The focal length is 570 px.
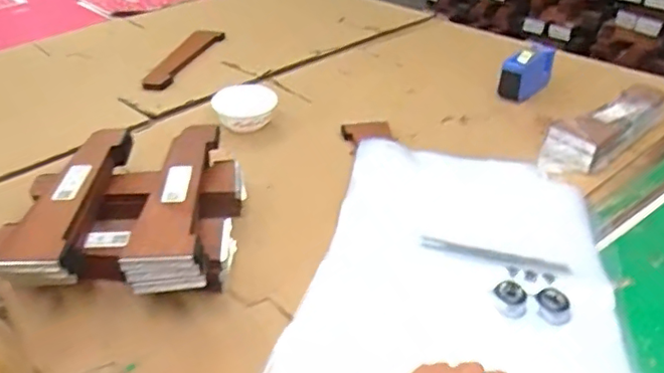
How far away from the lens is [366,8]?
1436 mm

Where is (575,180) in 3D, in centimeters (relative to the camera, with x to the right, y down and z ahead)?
(35.2, -1.0, 88.0)

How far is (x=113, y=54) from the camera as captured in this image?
4.421ft

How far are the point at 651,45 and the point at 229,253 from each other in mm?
1593

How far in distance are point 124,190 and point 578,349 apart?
593 mm

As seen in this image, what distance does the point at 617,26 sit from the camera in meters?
1.80

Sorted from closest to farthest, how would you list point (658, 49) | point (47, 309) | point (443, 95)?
point (47, 309) < point (443, 95) < point (658, 49)

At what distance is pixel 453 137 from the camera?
999 mm

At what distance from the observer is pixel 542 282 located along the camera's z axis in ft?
2.32

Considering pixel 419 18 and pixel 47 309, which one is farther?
pixel 419 18

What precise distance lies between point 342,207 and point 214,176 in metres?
0.18

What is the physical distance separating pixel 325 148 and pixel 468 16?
4.880 ft

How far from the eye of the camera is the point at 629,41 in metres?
1.79

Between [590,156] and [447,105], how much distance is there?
0.862 feet

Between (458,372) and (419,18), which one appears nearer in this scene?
(458,372)

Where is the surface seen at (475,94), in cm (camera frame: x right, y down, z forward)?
(26.3, -17.3, 109.6)

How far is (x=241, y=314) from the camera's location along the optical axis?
676mm

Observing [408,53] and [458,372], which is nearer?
[458,372]

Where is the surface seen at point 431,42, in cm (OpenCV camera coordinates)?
(21.3, -31.5, 127.5)

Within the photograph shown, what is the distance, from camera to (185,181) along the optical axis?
0.72 m

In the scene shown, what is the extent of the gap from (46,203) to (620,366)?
663 millimetres

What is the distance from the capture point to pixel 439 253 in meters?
0.74

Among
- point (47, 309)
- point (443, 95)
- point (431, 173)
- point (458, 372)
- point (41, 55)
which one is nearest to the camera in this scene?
point (458, 372)
